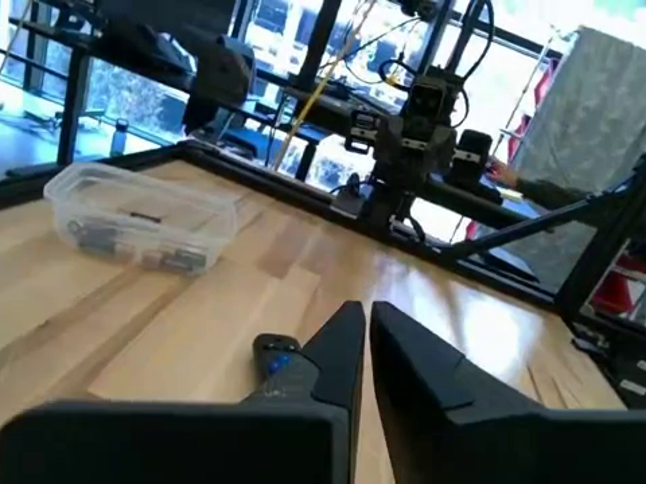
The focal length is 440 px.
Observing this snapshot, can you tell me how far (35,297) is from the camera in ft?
1.101

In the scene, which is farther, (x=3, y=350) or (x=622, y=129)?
(x=622, y=129)

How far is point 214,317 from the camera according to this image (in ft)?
1.277

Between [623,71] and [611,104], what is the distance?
152 millimetres

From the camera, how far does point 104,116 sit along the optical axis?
2952 millimetres

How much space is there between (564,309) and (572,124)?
1.810m

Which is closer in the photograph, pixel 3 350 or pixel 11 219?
pixel 3 350

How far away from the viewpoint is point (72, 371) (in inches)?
11.12

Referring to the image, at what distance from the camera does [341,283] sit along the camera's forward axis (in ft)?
1.783

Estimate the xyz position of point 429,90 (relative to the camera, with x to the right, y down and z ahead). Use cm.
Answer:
(14.1, -19.9, 57.3)

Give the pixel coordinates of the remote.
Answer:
[277, 362]

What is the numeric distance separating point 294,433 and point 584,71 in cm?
256.1

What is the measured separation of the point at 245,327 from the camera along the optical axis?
15.43 inches

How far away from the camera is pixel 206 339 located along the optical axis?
1.177 feet

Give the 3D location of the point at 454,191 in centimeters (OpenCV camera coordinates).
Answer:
(21.8, -8.4, 72.1)

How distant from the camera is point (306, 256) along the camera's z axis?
58.2 centimetres

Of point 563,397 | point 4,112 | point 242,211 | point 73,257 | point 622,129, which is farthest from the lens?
point 4,112

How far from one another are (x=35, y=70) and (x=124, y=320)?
11.368 feet
